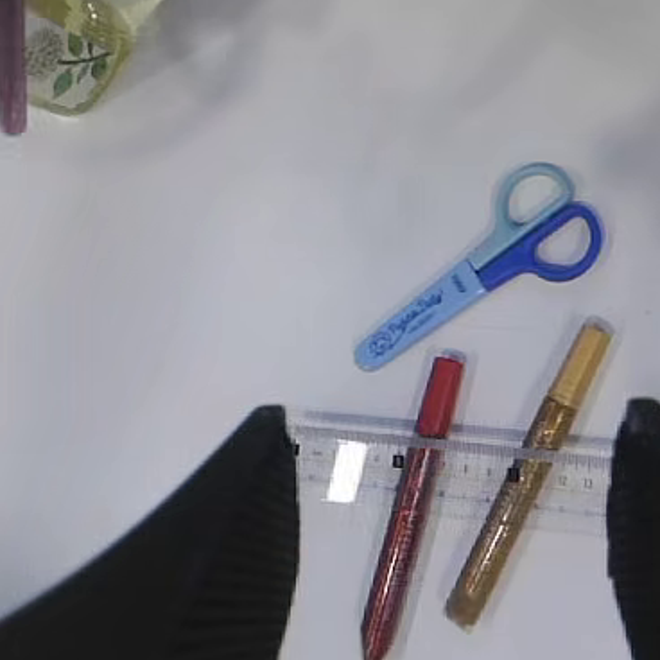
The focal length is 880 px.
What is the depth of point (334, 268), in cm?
40.8
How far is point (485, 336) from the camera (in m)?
0.375
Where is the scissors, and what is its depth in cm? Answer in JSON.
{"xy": [510, 253], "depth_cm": 37.1}
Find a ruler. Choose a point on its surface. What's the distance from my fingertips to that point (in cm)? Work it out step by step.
Where the fingertips would meet: at (447, 426), depth ≈ 12.1 cm
Ruler: at (350, 454), depth ≈ 38.1 cm
Forward = object depth - fingertip depth = 38.1 - 12.1 = 26.0 cm
Right of the fingertips ≈ -4.4 cm
Down from the fingertips ≈ 6.7 cm
Straight-line distance = √(forward² + right² + down²) = √(26.0² + (-4.4)² + 6.7²) = 27.2 cm
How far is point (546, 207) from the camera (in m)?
0.370
